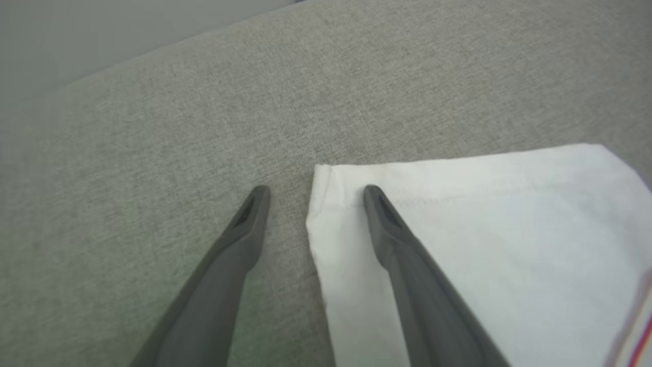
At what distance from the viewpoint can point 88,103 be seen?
140 millimetres

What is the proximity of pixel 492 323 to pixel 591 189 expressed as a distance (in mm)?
74

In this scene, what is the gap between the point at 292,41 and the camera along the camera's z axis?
14.4cm

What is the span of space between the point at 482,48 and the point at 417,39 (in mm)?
35

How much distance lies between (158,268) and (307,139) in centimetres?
8.6

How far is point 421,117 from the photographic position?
0.392ft

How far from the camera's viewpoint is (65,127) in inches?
5.31

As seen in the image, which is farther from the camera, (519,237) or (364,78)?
(364,78)

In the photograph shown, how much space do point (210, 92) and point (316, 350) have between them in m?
0.133

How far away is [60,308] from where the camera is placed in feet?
0.329

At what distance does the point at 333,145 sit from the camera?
4.65 inches

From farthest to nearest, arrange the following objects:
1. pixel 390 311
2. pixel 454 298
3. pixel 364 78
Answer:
pixel 364 78
pixel 390 311
pixel 454 298

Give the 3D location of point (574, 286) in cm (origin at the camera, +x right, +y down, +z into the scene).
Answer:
(9.7, 4.4, 9.2)

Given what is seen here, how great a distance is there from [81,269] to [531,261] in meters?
0.190

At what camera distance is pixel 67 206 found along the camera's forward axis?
0.383 ft

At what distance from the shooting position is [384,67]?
0.431ft

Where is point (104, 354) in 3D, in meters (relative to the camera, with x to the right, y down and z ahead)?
(-0.088, 0.072, 0.094)

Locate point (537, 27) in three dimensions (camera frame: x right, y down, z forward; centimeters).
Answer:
(12.1, -8.4, 13.6)

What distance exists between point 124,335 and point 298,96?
0.423 feet

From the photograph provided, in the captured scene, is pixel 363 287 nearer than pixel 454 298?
No

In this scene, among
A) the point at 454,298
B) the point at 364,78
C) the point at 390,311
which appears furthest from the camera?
the point at 364,78

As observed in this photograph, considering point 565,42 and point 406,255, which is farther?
point 565,42

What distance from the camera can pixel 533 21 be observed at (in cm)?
13.8
